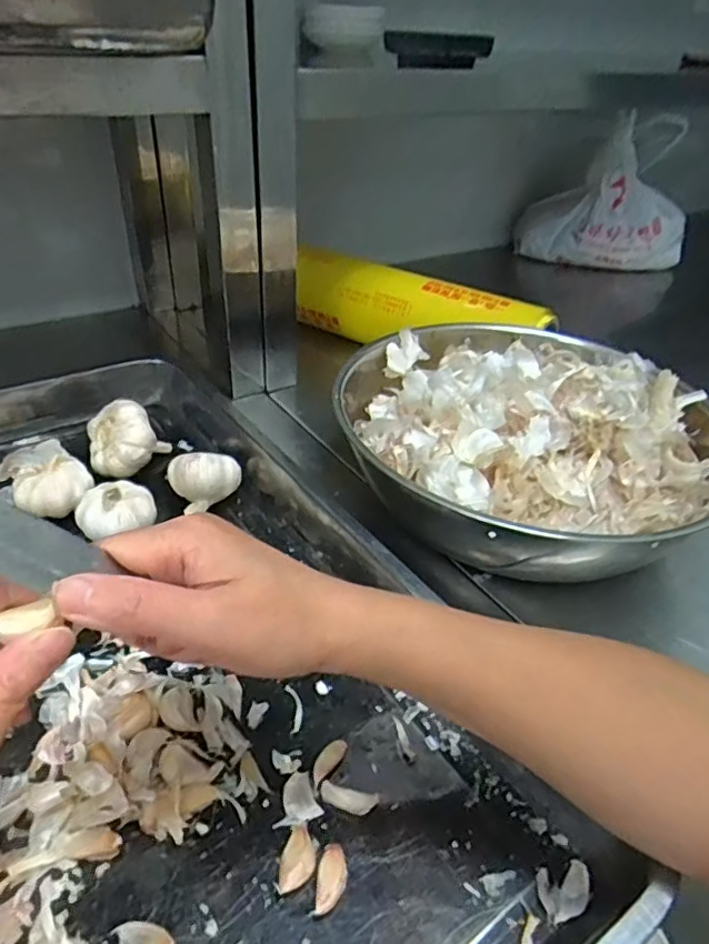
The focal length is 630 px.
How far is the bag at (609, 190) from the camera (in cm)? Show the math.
Edges: (514, 226), (686, 225)
Real size: about 30.7 cm
Size in pixels = sqrt((686 - 514)^2 + (226 - 225)^2) = 172 px
Depth = focal length * real size / size in pixels = 630 * 30.7 / 172 = 112.4 cm
